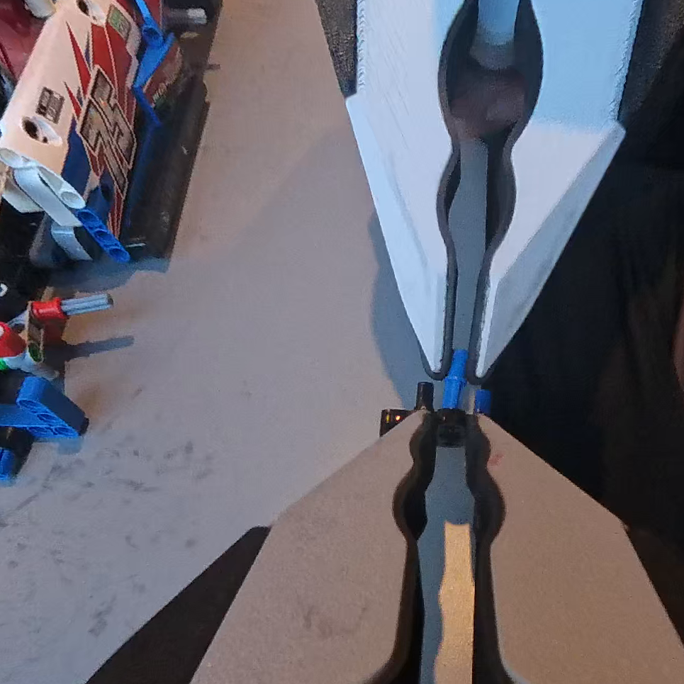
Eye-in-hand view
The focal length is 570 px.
What's the depth of the surface at column 651, row 106 in this frame, in cm? About 76 centimetres.
What's the depth of the surface at column 56, row 659 in this frame, in cm? About 16 centimetres.
What's the depth of the surface at column 91, row 180 in this frame, in cm? About 23 centimetres.
What's the depth of the surface at column 345, row 149 in this frame, in cm? About 27 centimetres.
What's the depth of the surface at column 491, row 537 in this frame, in cm? About 9 centimetres.
What's the depth of the surface at column 566, row 561 in this frame, in cm? About 8 centimetres.
